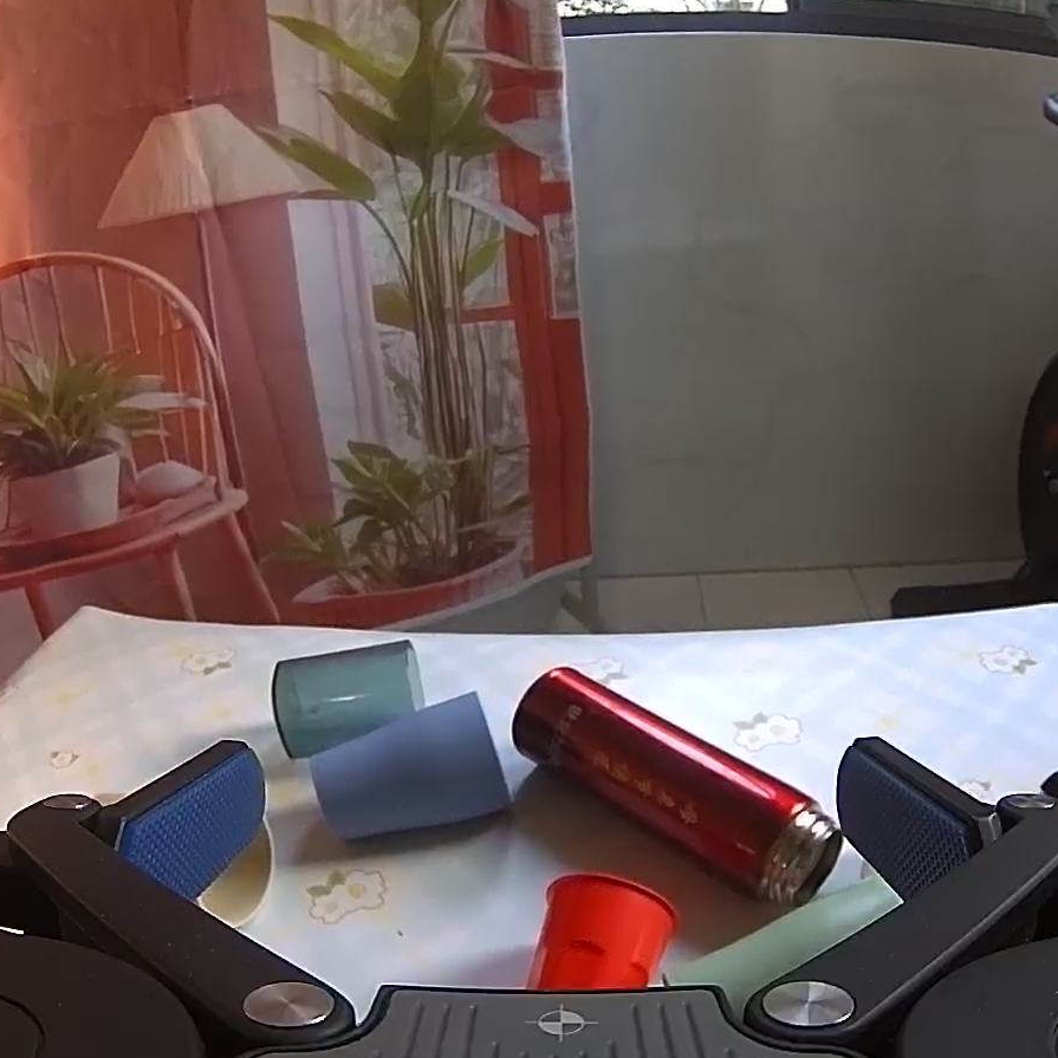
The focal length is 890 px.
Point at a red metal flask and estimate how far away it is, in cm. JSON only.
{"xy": [675, 796], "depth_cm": 44.7}
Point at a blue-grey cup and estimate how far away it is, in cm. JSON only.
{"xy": [409, 784], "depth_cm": 46.5}
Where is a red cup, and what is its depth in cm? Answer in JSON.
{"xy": [601, 932], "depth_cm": 36.6}
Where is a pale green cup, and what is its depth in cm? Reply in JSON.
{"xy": [799, 938], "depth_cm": 34.2}
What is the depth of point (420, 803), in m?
0.467
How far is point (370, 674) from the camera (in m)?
0.541
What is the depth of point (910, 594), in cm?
155.3
